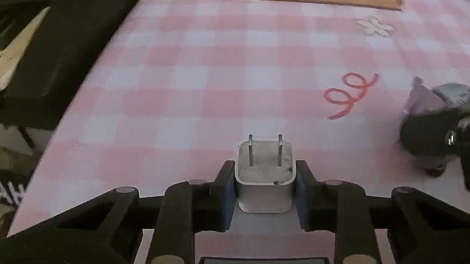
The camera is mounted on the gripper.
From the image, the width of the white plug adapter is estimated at 2.4 centimeters.
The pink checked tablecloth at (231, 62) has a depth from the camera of 24.7 centimeters.
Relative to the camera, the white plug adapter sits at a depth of 12.0 centimeters.
